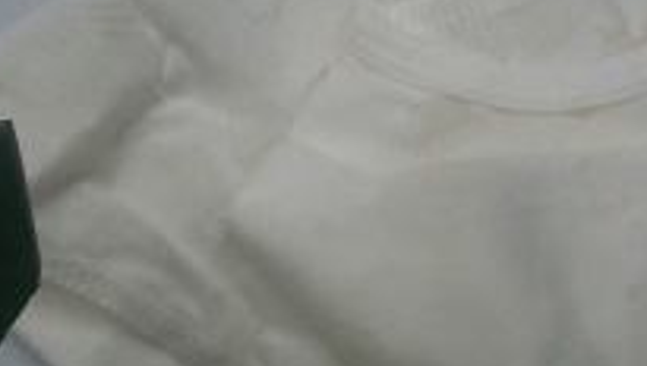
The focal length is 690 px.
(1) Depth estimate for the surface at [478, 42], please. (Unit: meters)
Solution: about 0.171 meters
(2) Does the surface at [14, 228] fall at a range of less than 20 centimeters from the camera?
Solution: yes
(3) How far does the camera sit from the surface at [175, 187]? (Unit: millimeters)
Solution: about 149 millimeters
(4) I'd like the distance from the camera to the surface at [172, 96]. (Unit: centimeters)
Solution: about 15.3 centimeters
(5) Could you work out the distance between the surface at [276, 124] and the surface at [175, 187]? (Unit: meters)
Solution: about 0.028 meters
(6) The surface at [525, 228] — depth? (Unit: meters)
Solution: about 0.156 meters
